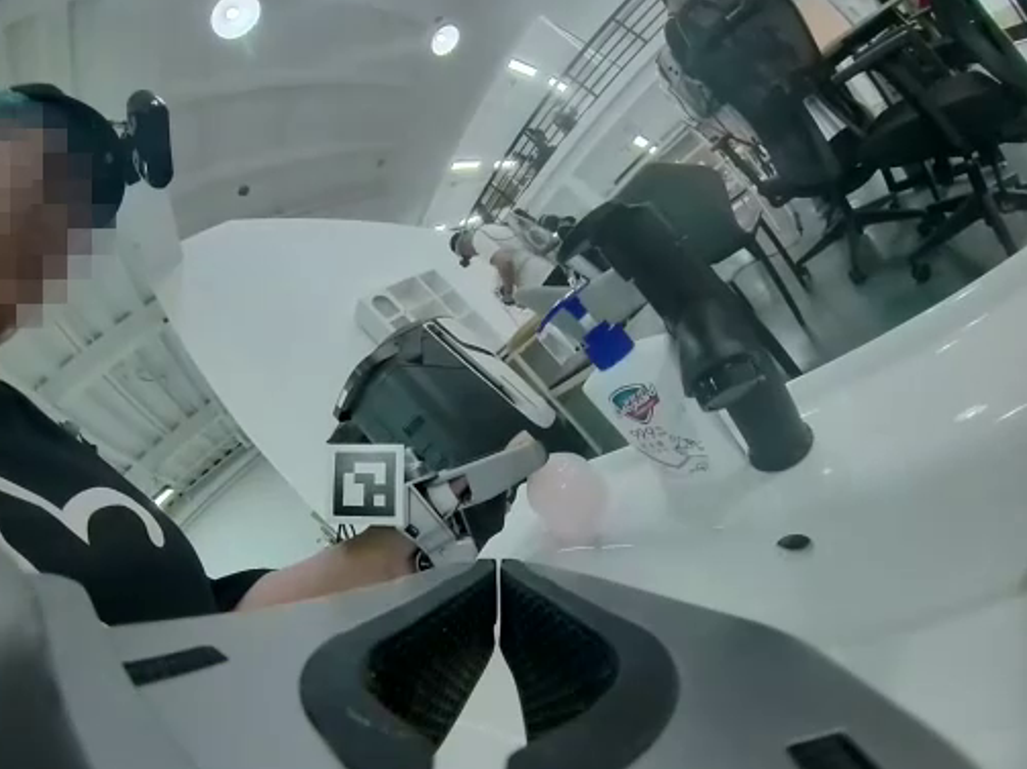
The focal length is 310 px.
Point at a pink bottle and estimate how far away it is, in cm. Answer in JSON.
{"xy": [568, 496], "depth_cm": 28.7}
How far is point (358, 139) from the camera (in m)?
4.233
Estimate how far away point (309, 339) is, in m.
2.021
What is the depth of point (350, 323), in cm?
239.6
